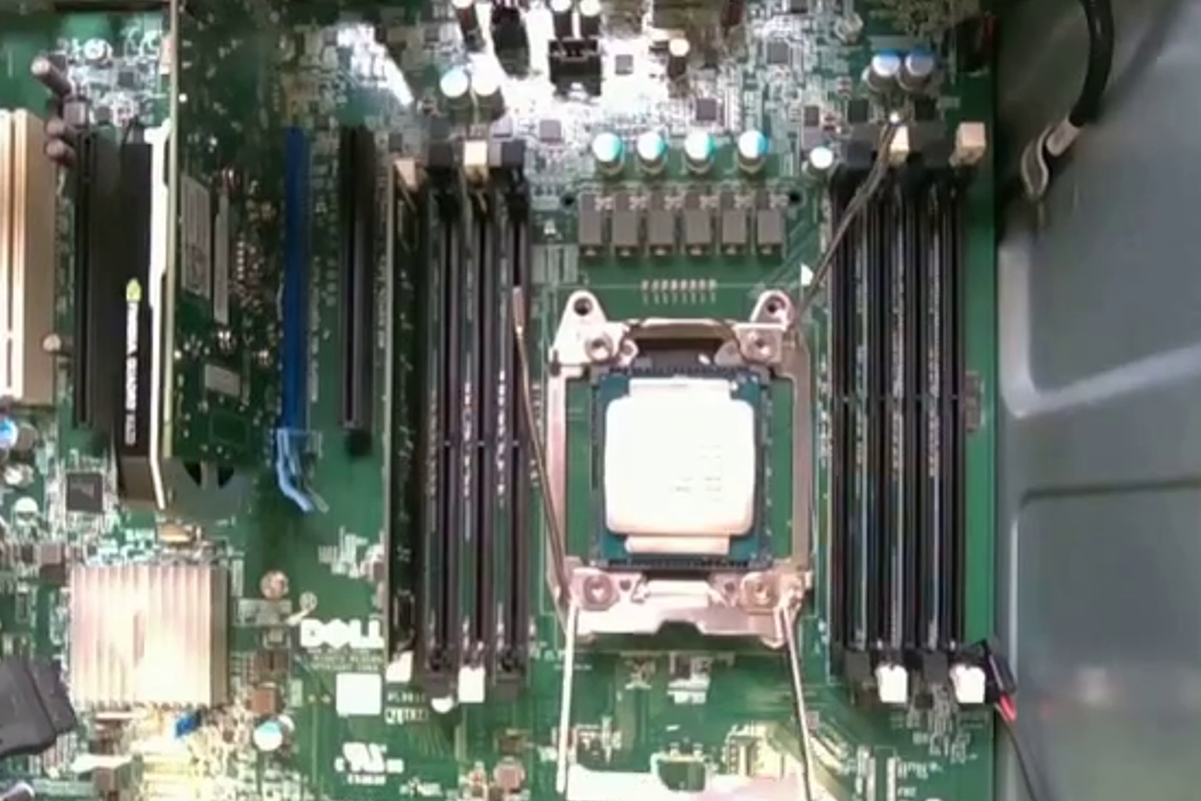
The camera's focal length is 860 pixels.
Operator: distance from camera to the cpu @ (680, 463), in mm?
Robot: Around 245 mm.
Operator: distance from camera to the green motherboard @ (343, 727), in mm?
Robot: Around 259 mm.
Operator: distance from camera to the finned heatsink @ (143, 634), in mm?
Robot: Around 252 mm.
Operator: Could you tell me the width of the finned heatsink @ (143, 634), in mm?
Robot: Maybe 45 mm.
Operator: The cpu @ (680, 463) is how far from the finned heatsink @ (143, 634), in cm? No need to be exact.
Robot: roughly 16 cm
